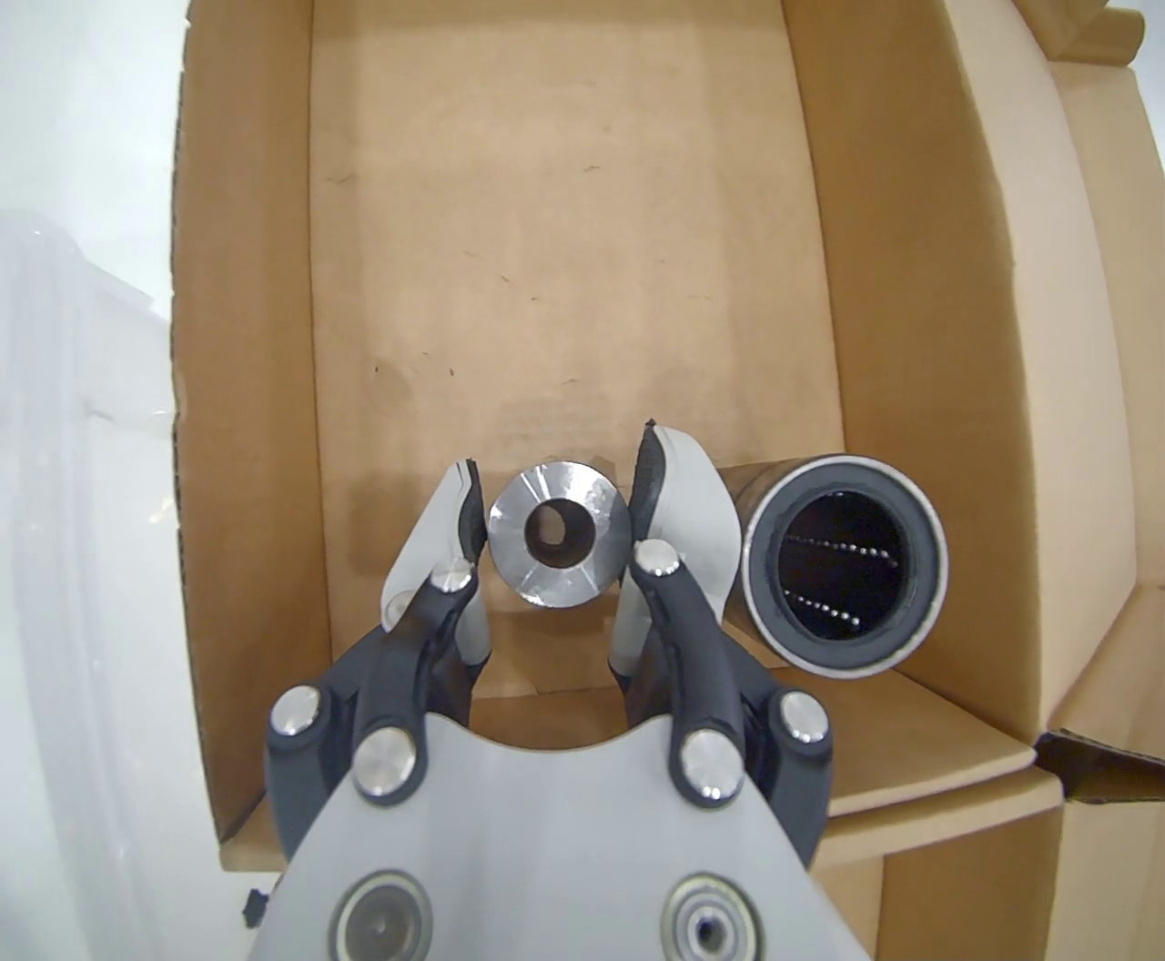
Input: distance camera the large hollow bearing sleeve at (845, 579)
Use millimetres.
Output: 115 mm
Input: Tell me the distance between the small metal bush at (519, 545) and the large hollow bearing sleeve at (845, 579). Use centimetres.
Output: 8.9 cm
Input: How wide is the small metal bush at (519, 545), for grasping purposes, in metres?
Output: 0.036 m
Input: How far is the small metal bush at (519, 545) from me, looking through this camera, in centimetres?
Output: 11.0 cm
